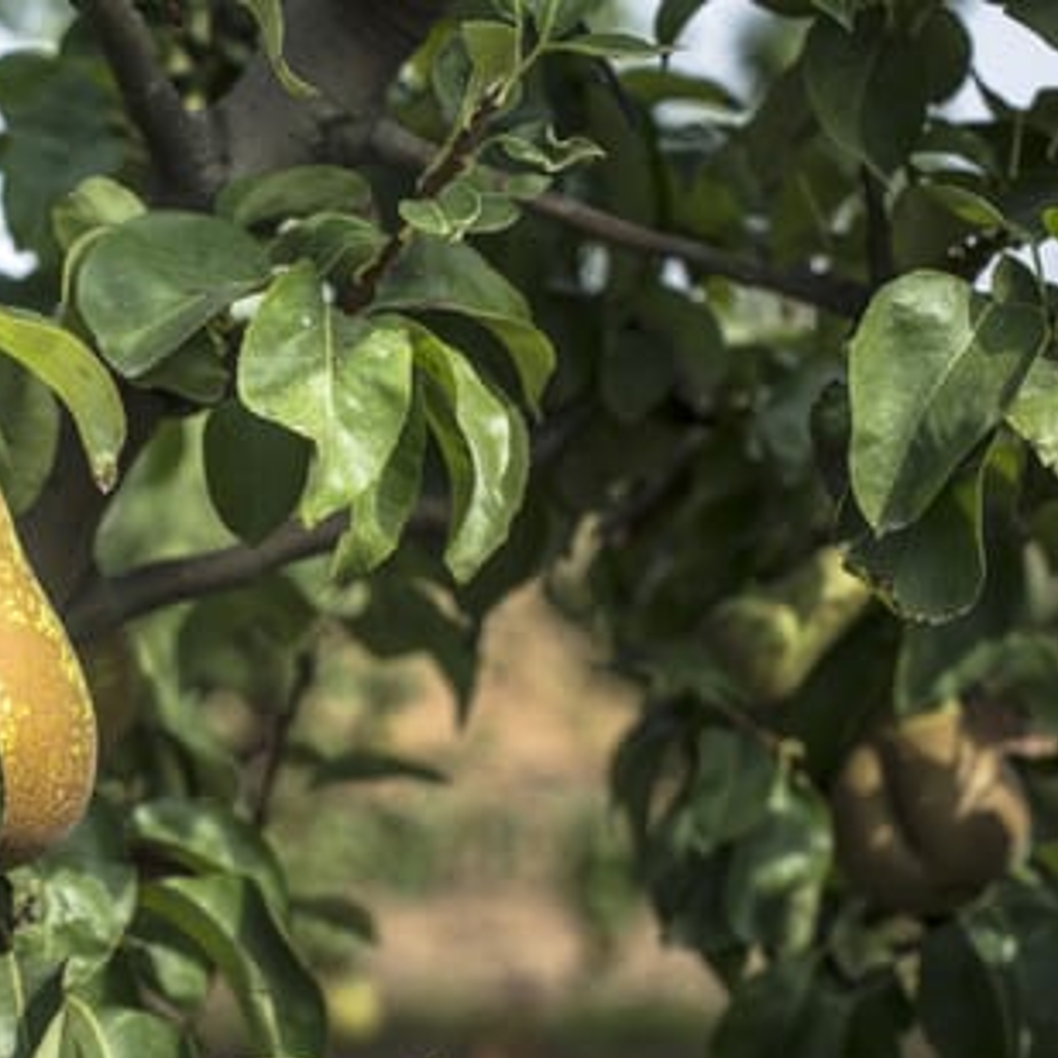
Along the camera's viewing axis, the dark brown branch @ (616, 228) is 110.3 cm out.
